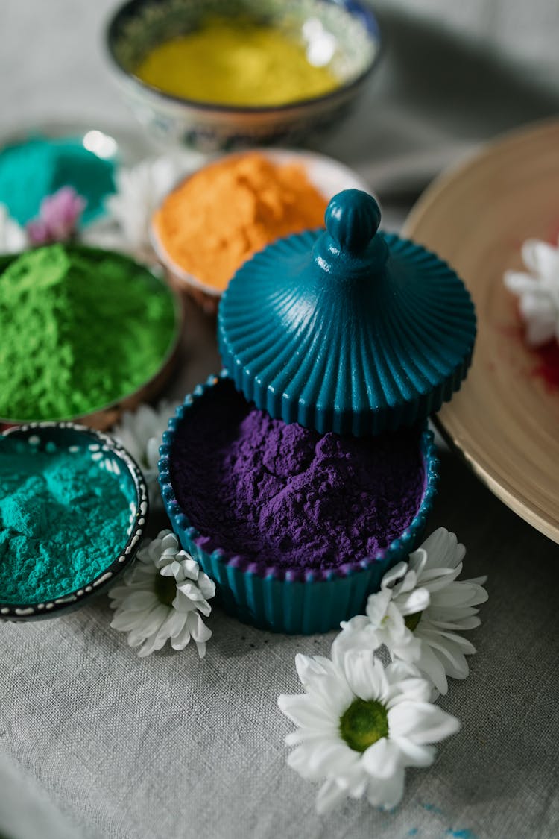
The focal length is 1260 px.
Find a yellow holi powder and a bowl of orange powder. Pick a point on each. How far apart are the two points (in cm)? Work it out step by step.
Yellow holi powder: at (235, 66), depth ≈ 63.6 cm
Bowl of orange powder: at (241, 213), depth ≈ 51.1 cm
Offset across the image ≈ 9.5 cm
Depth offset = 63.6 − 51.1 = 12.5 cm
Total distance = √(offset across the image² + depth offset²) = √(9.5² + 12.5²) = 15.7 cm
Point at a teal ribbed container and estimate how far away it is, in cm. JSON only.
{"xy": [334, 377], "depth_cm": 41.9}
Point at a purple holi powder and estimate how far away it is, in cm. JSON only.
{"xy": [291, 485], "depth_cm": 42.3}
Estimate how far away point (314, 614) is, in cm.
42.5
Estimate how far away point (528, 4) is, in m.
0.616
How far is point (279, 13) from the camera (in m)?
0.661
